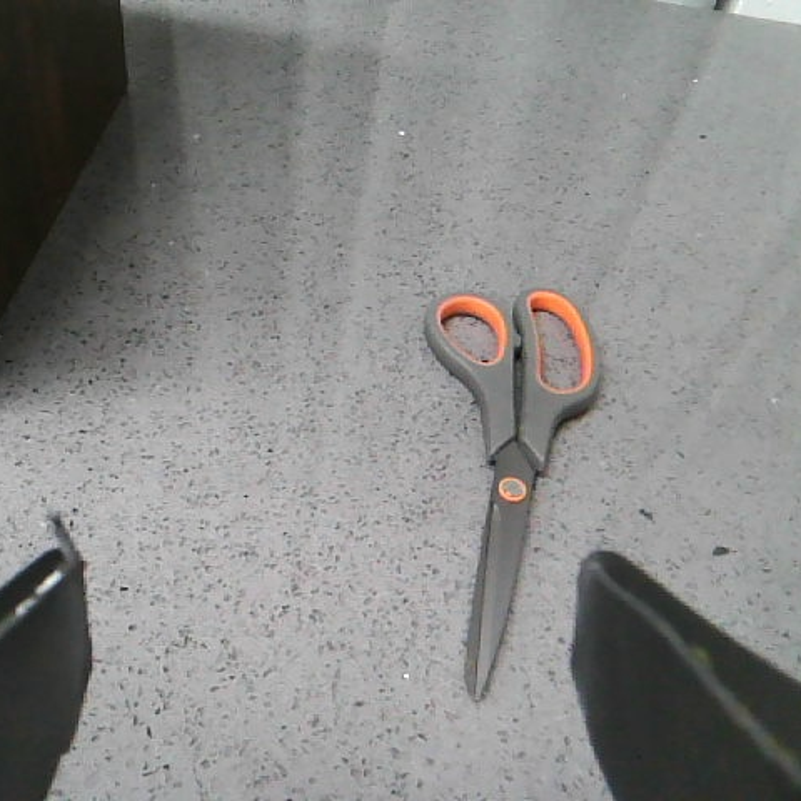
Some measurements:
Which side would I find the scissors near (509,439) on relative to my fingers, left or right? -> Right.
Is the scissors near (509,439) still farther away than 41 cm along the line the tool tip is pointing? (Y/N) -> N.
